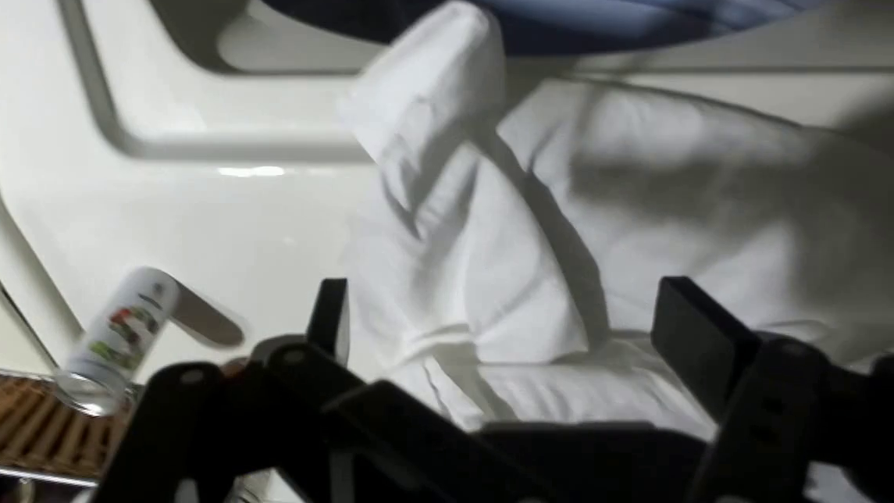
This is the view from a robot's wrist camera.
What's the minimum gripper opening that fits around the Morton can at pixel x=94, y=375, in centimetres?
3.8 centimetres
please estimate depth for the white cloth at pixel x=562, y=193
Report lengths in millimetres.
325 millimetres
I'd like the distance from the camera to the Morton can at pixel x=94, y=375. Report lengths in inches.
13.1 inches
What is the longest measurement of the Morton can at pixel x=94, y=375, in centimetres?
9.7 centimetres
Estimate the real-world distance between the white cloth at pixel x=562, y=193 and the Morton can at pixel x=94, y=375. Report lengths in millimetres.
290 millimetres
